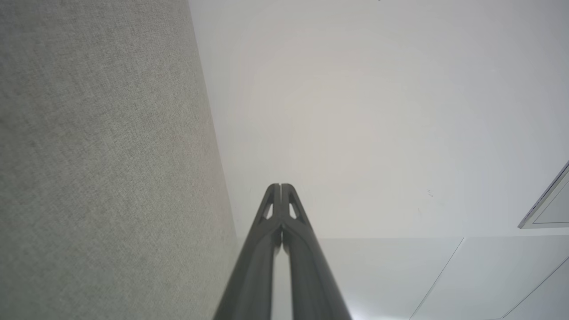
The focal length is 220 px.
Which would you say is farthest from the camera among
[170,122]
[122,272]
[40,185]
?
[170,122]

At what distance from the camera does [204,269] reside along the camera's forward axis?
0.351m

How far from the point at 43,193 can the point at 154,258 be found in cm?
13.3

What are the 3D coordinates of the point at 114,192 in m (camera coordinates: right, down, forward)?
(-0.138, 0.032, 0.175)

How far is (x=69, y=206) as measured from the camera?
0.138 meters

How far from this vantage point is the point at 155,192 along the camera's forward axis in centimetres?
22.7

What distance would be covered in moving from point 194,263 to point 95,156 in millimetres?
222

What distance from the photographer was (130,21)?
0.194 m

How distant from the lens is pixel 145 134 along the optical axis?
0.695ft

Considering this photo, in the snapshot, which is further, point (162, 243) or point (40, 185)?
point (162, 243)

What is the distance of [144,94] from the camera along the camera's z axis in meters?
0.212

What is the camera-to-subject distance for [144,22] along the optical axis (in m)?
0.215

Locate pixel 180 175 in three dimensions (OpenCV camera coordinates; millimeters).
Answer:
(-131, 28, 277)

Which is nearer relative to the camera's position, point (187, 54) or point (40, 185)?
point (40, 185)

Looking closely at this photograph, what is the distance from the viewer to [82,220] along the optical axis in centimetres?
14.7

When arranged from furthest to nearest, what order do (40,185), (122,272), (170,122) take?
1. (170,122)
2. (122,272)
3. (40,185)

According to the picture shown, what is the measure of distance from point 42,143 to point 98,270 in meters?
0.102

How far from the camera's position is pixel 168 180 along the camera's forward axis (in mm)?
250

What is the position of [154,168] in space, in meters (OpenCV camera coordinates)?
(-0.134, 0.015, 0.226)

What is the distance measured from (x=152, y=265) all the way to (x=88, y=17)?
0.226m

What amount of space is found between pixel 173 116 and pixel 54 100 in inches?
5.46

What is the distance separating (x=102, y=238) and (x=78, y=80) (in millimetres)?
117

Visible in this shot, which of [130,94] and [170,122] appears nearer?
[130,94]
